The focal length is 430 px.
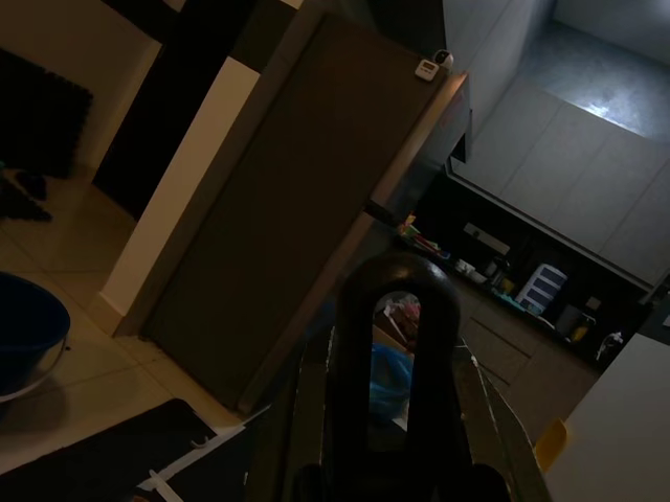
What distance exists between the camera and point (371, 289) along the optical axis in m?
0.082

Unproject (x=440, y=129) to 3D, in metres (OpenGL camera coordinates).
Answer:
(0.329, 0.377, -1.363)

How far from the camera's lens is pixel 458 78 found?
1.288 meters

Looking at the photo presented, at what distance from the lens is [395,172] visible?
131.6 centimetres

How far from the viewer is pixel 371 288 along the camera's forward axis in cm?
8.2

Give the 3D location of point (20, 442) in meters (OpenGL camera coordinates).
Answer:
(-0.710, -0.442, -0.952)

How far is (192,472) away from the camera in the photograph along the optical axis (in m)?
1.133

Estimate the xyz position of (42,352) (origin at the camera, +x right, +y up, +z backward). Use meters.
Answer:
(-0.626, -0.227, -0.899)

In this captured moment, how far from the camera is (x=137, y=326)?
5.012 feet

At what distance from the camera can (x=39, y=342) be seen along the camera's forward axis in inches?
38.36

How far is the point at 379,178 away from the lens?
1.330 metres

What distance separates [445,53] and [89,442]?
5.045 ft

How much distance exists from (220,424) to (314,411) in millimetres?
1460

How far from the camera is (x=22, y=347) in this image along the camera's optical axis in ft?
2.804
